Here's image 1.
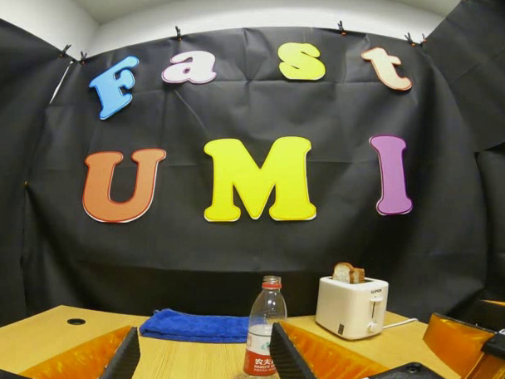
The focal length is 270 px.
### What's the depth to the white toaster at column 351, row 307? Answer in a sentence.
The distance from the camera to the white toaster at column 351, row 307 is 50.4 cm.

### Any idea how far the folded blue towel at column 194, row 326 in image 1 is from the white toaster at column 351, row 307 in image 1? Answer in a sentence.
Taking depth into account, the folded blue towel at column 194, row 326 in image 1 and the white toaster at column 351, row 307 in image 1 are 38.0 cm apart.

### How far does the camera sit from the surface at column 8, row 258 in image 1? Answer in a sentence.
The surface at column 8, row 258 in image 1 sits 56.9 cm from the camera.

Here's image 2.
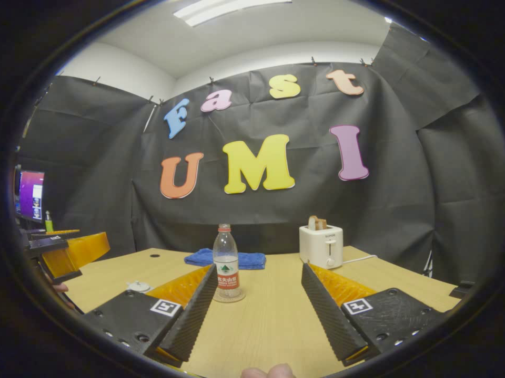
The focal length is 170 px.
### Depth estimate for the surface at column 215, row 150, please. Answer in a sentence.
The surface at column 215, row 150 sits 89.7 cm from the camera.

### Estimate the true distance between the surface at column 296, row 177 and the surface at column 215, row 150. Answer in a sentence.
Going straight from the surface at column 296, row 177 to the surface at column 215, row 150 covers 46.1 cm.

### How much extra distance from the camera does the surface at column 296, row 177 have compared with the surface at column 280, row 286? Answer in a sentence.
How much farther the surface at column 296, row 177 is than the surface at column 280, row 286 from the camera: 32.5 cm.

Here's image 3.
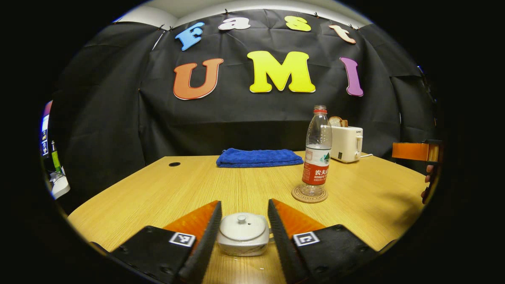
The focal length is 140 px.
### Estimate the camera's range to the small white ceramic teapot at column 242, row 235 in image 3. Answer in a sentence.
The estimated depth of the small white ceramic teapot at column 242, row 235 in image 3 from the camera is 9.8 cm.

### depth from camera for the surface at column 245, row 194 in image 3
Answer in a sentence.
From where the picture was taken, the surface at column 245, row 194 in image 3 is about 28.5 cm away.

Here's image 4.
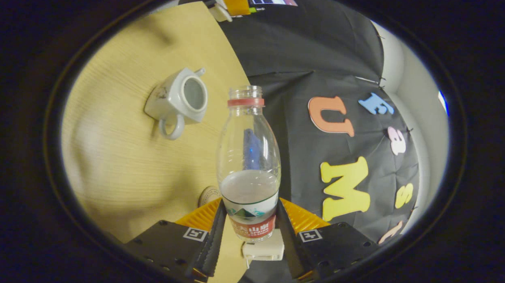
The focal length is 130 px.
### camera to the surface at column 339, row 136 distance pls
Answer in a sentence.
From the viewpoint of this photo, the surface at column 339, row 136 is 60.5 cm away.

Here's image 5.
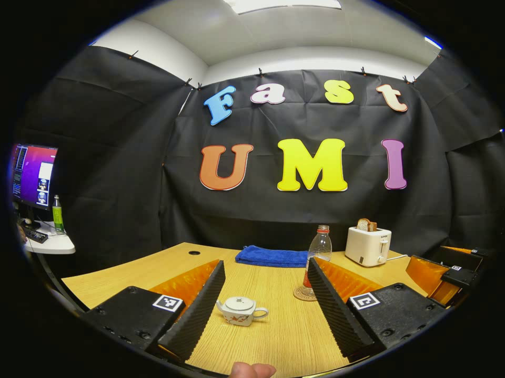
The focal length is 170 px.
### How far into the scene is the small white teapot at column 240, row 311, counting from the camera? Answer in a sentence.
The small white teapot at column 240, row 311 sits 20.1 cm from the camera.

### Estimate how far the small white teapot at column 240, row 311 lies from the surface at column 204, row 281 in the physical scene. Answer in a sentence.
The distance from the surface at column 204, row 281 to the small white teapot at column 240, row 311 is 18.0 cm.

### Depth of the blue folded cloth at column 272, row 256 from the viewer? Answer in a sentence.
From the viewpoint of this photo, the blue folded cloth at column 272, row 256 is 60.6 cm away.

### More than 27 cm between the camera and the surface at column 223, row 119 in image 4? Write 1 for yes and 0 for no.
1

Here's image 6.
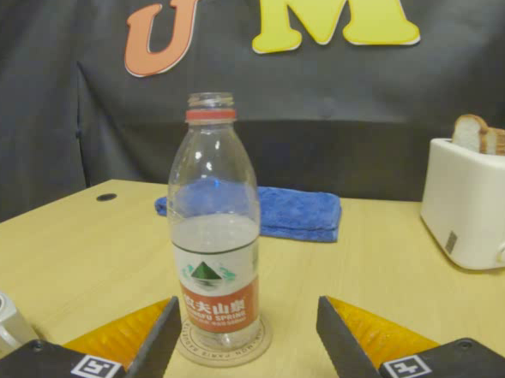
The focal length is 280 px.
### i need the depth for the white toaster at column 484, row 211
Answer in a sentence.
The white toaster at column 484, row 211 lies at roughly 21.1 cm from the camera.

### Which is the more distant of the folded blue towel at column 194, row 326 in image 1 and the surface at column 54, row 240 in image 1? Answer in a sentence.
Comparing the surface at column 54, row 240 in image 1 and the folded blue towel at column 194, row 326 in image 1, the more distant object is the surface at column 54, row 240 in image 1.

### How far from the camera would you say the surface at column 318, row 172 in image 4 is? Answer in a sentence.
The z-distance from the camera to the surface at column 318, row 172 in image 4 is 52.6 cm.

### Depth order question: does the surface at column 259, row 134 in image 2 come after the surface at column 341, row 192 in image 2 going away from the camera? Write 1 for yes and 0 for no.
1

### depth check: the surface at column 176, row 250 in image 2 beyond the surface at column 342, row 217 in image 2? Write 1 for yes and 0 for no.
1

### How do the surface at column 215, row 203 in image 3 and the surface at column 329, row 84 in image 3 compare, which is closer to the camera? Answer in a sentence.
Of the surface at column 215, row 203 in image 3 and the surface at column 329, row 84 in image 3, the shallower in depth is the surface at column 215, row 203 in image 3.

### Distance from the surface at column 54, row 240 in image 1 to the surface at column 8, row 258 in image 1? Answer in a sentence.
In the real scene, the surface at column 8, row 258 in image 1 and the surface at column 54, row 240 in image 1 are separated by 19.9 cm, point to point.

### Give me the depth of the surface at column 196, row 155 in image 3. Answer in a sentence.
The surface at column 196, row 155 in image 3 appears at a camera distance of 65.9 cm.

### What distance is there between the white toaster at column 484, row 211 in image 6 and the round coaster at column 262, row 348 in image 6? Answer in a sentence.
As the crow flies, the white toaster at column 484, row 211 in image 6 to the round coaster at column 262, row 348 in image 6 is 25.5 cm.

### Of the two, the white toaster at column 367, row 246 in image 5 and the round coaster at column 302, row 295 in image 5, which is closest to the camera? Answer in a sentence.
The white toaster at column 367, row 246 in image 5 and the round coaster at column 302, row 295 in image 5 differ in depth, and the closer of them is the round coaster.

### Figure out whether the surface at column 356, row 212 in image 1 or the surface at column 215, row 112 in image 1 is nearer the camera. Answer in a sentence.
Checking the surface at column 215, row 112 in image 1 against the surface at column 356, row 212 in image 1, the one with less depth is the surface at column 356, row 212 in image 1.

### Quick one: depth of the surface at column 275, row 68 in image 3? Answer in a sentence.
The picture puts the surface at column 275, row 68 in image 3 at a depth of 57.4 cm.

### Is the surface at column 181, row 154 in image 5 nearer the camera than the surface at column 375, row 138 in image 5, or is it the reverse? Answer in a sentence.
Of the surface at column 181, row 154 in image 5 and the surface at column 375, row 138 in image 5, nearest the camera position is the surface at column 375, row 138 in image 5.

